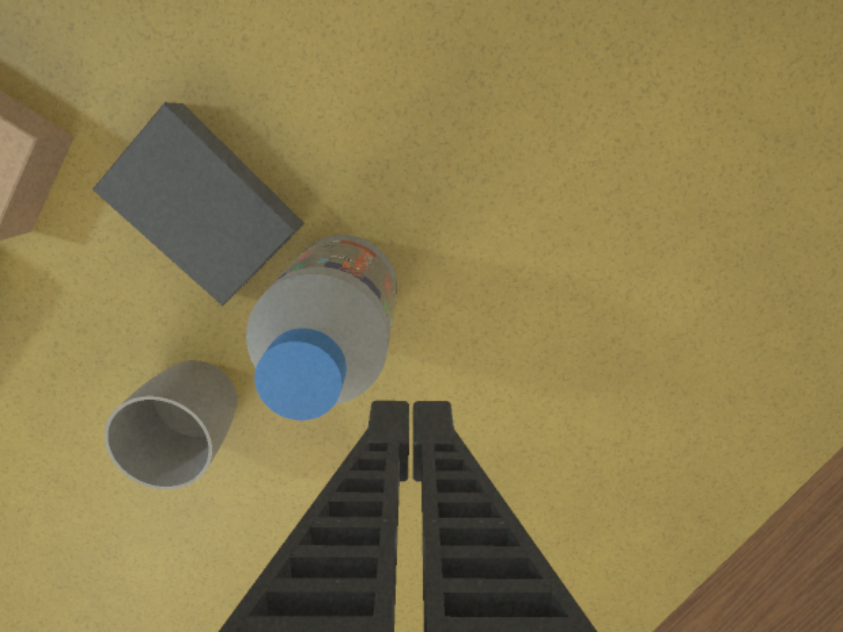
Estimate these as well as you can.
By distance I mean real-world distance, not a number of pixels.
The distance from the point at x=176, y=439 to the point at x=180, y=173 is 6.0 in.
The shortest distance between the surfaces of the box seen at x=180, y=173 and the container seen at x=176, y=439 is 1.7 in.
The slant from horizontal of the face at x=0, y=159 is 0 degrees.
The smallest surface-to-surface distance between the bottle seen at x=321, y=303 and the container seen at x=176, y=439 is 2.2 in.
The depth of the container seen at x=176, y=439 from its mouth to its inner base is 1.8 in.
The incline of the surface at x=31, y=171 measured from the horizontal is 90 degrees.
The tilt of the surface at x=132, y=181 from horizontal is 0 degrees.
